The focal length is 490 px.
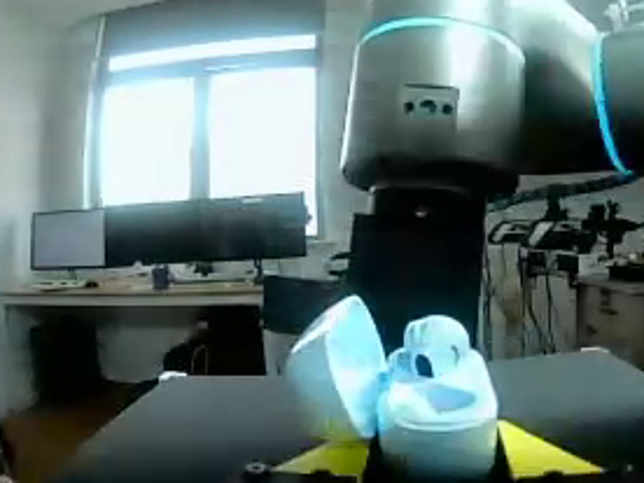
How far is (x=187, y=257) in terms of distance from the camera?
8.233 feet

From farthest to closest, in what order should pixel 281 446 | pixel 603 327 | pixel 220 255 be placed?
pixel 220 255, pixel 603 327, pixel 281 446

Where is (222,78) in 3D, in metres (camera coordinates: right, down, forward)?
(-0.653, -1.003, 2.926)

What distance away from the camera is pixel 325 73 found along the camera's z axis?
281.5 cm

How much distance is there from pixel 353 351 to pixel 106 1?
11.095 ft

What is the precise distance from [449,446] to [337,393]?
2.6 centimetres

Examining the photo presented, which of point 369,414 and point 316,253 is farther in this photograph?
point 316,253

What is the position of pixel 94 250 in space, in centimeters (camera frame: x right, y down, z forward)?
(-129.2, 5.0, 255.6)

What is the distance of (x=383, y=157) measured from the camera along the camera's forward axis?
0.23 meters

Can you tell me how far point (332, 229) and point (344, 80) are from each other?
88.4cm

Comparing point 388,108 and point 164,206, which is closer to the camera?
point 388,108

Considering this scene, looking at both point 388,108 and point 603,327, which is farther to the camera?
point 603,327

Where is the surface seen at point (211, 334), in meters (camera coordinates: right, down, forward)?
(-0.536, 0.433, 2.266)

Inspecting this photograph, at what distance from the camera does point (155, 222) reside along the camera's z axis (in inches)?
99.45

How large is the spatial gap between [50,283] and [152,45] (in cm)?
158.8

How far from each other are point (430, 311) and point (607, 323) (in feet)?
5.29

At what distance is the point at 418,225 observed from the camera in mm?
228

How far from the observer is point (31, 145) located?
274.3cm

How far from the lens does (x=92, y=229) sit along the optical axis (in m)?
2.56

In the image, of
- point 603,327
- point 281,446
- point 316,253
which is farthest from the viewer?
point 316,253

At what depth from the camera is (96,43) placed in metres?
2.90

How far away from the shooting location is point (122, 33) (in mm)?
2926

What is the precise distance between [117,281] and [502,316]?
2.04 m
